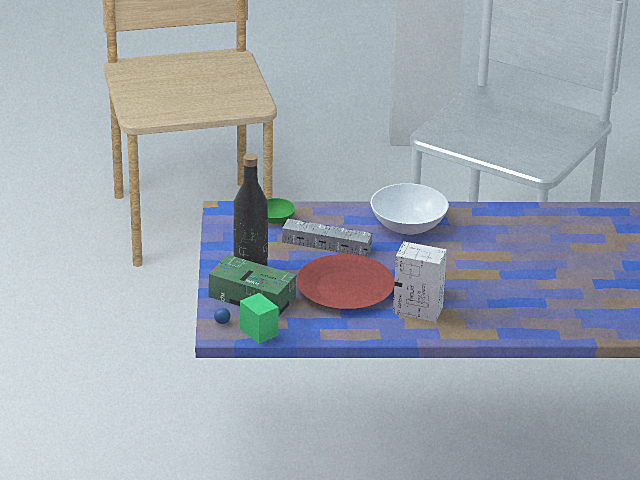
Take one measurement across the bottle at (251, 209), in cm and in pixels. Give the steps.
True size ≈ 7.4 cm
Edge pixels: (233, 209), (267, 209)
Size in the image = 267 - 233 = 34 px
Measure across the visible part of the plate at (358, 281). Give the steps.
True size ≈ 21.6 cm
Edge pixels: (297, 281), (394, 281)
Size in the image = 394 - 297 = 97 px
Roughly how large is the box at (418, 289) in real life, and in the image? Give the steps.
True size ≈ 16.4 cm
Edge pixels: (417, 318), (421, 245)
Size in the image = sqrt((421 - 417)^2 + (318 - 245)^2) = 73 px
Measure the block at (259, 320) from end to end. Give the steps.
True size ≈ 10.8 cm
Edge pixels: (259, 293), (259, 343)
Size in the image = 343 - 293 = 50 px
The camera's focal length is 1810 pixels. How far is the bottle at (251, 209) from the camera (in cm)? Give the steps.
Distance = focal length * true size / size in the image = 1810 * 7.4 / 34 = 393.9 cm
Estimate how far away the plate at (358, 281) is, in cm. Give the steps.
Distance = focal length * true size / size in the image = 1810 * 21.6 / 97 = 403.1 cm
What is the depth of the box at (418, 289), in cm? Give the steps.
Distance = focal length * true size / size in the image = 1810 * 16.4 / 73 = 406.6 cm
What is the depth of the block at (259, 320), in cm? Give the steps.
Distance = focal length * true size / size in the image = 1810 * 10.8 / 50 = 391.0 cm
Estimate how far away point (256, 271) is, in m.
3.975
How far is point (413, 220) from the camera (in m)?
4.277
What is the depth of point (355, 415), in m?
4.628
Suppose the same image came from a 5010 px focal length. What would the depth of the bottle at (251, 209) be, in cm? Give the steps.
Distance = focal length * true size / size in the image = 5010 * 7.4 / 34 = 1090.4 cm
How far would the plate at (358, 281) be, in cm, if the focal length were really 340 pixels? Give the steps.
Distance = focal length * true size / size in the image = 340 * 21.6 / 97 = 75.7 cm
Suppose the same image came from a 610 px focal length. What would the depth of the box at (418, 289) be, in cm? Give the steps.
Distance = focal length * true size / size in the image = 610 * 16.4 / 73 = 137.0 cm
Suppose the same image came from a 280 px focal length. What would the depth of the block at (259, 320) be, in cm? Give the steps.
Distance = focal length * true size / size in the image = 280 * 10.8 / 50 = 60.5 cm
